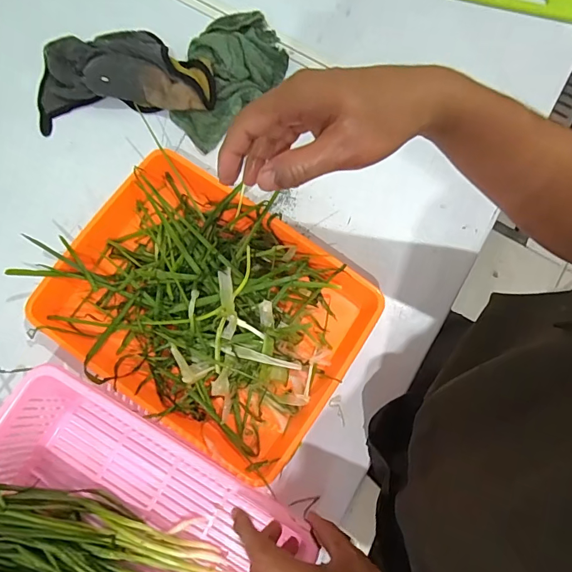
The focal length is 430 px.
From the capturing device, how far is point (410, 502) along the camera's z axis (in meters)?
0.310

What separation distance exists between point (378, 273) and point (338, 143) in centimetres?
25.9

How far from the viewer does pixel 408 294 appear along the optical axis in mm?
503

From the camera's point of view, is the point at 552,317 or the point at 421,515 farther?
the point at 421,515

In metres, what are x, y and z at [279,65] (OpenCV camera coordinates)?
(-0.008, -0.288, 0.554)

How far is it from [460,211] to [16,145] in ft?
1.841

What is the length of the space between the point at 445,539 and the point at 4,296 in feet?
1.636

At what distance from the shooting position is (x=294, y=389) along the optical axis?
462mm

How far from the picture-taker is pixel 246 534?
328 mm

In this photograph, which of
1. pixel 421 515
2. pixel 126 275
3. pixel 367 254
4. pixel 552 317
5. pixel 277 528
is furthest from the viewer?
pixel 367 254

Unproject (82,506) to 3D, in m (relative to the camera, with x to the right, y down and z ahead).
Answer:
(-0.205, 0.221, 0.427)

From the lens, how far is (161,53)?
0.531 metres

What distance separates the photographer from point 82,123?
538 millimetres

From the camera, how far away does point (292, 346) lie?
473 millimetres

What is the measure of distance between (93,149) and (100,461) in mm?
369

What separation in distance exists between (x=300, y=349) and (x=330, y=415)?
8.1cm

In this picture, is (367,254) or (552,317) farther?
(367,254)

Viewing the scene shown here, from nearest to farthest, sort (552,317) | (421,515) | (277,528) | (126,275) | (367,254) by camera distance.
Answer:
(552,317), (421,515), (277,528), (126,275), (367,254)

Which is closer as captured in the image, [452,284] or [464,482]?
[464,482]

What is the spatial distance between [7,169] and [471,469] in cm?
59.0

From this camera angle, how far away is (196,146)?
1.755 ft

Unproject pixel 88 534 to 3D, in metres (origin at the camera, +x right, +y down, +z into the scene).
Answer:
(-0.193, 0.243, 0.415)

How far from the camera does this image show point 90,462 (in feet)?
1.491
